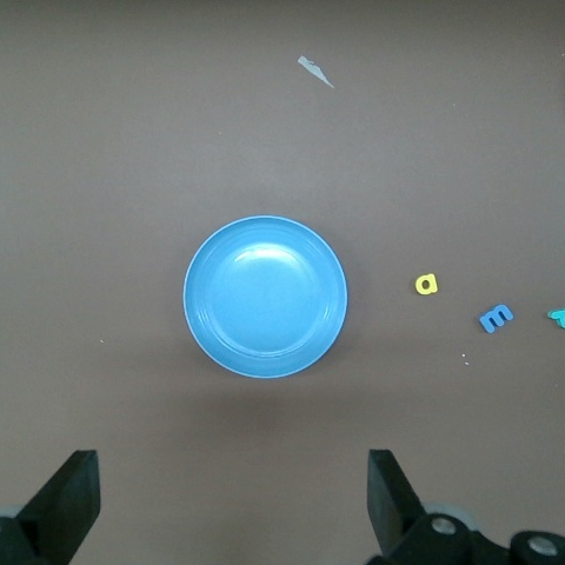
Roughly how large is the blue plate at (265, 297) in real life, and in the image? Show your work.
Physical size ≈ 19.9 cm
Edges: (183, 297), (347, 297)
Apparent size = 347 − 183 = 164 px
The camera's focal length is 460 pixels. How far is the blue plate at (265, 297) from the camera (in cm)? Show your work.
Depth = focal length × physical size ÷ apparent size = 460 × 19.9 ÷ 164 = 55.8 cm
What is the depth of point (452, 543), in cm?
9.8
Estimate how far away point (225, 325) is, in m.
0.572
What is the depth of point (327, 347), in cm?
55.4
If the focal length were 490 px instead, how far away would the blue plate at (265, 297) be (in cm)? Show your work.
Depth = focal length × physical size ÷ apparent size = 490 × 19.9 ÷ 164 = 59.5 cm
